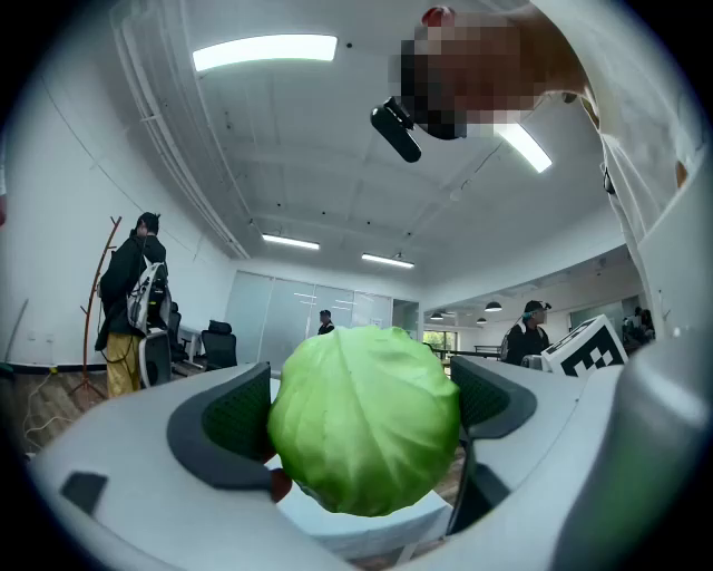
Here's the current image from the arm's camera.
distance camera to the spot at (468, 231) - 3.33 m
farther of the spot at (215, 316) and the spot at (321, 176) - the spot at (215, 316)
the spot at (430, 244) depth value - 4.06 m
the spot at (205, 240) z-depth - 2.51 m
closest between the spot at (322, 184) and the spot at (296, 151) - the spot at (296, 151)
